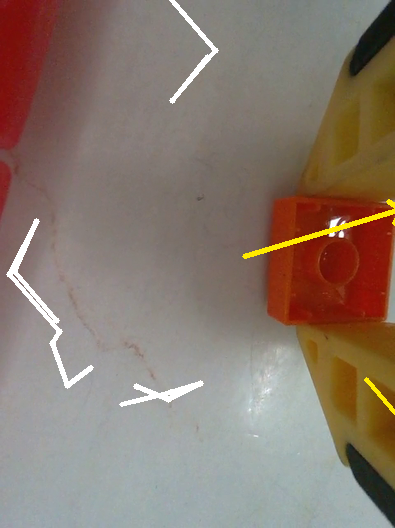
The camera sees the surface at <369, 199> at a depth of 8.4 centimeters.
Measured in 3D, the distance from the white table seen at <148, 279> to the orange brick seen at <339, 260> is 5.0 centimeters.
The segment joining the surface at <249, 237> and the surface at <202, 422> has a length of 5.5 centimeters.
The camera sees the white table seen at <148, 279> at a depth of 8.4 centimeters.
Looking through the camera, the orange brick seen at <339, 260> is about 8.3 centimeters away.
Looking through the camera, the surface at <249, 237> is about 9.0 centimeters away.
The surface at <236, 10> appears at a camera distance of 8.1 centimeters.
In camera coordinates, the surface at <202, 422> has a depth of 9.3 centimeters.
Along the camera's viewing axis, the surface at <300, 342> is 8.6 centimeters out.
